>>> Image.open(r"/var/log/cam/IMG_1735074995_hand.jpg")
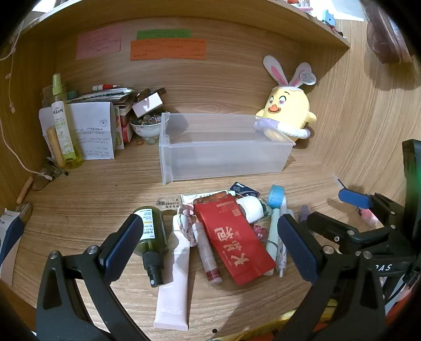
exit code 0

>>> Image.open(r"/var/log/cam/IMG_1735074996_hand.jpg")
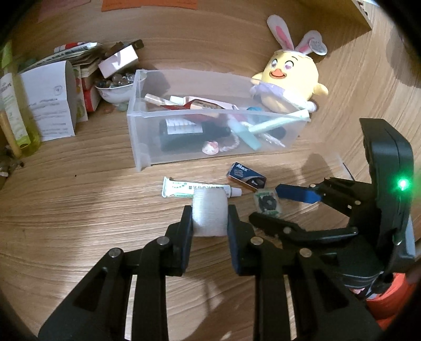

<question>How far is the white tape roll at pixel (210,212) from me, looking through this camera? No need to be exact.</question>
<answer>0.11m</answer>
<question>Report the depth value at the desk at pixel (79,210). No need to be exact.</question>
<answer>0.13m</answer>
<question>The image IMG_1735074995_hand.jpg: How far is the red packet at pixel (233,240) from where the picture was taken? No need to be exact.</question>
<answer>0.18m</answer>
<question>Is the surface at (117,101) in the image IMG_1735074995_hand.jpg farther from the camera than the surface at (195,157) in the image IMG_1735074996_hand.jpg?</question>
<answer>yes</answer>
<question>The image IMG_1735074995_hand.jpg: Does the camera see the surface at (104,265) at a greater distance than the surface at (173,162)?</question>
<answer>no</answer>
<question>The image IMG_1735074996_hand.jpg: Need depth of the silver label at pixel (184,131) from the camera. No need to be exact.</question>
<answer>0.17m</answer>
